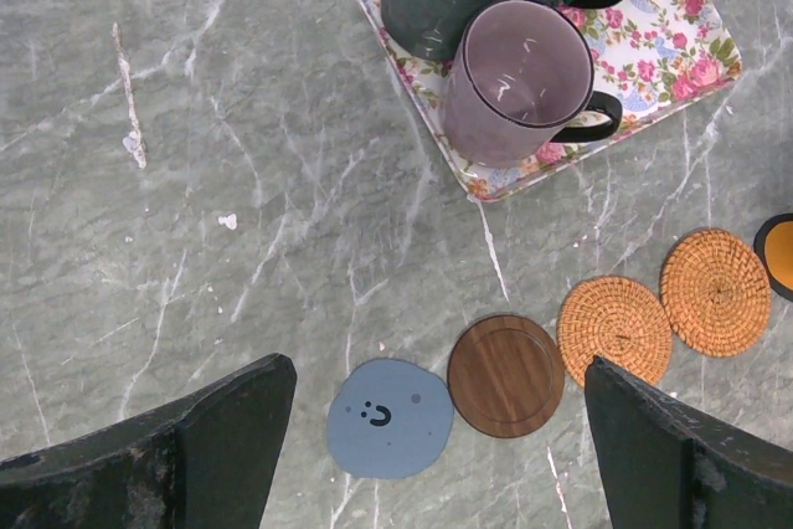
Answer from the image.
Moving the mauve-grey mug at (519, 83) the least distance sideways to touch a side border, which border, right or left, would it touch? Return JSON. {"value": "right"}
Suppose a half-photo thumbnail must exclude the mauve-grey mug. Which half, left or right, should it show? Return JSON. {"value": "left"}
